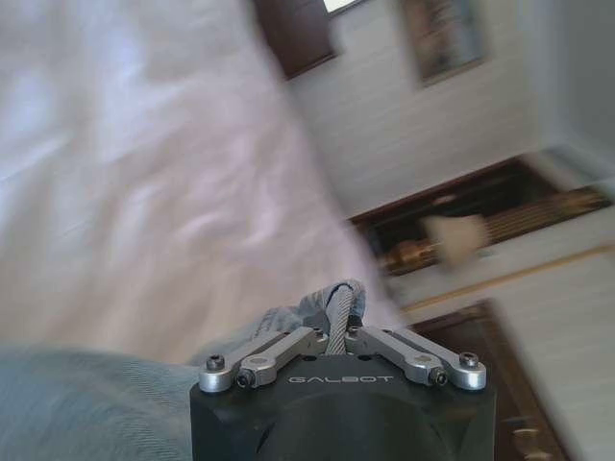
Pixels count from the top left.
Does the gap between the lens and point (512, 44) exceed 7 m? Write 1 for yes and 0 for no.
0
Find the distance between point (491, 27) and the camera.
About 307.2 cm.
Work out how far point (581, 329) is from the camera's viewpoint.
About 196.2 cm.
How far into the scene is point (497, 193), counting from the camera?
About 364.0 cm.
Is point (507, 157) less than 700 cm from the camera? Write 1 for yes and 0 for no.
1
